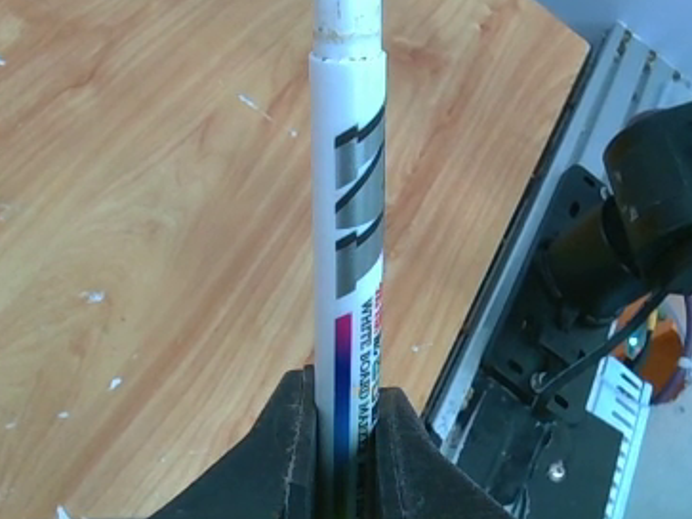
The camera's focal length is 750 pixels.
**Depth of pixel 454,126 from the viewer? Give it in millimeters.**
around 519 mm

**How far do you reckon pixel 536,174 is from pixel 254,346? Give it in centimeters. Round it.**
around 27 cm

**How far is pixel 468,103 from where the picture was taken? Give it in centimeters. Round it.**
around 54 cm

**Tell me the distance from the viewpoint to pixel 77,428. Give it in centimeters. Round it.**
around 32 cm

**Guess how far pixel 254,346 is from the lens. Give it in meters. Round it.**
around 0.37 m

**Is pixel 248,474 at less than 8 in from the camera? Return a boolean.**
true

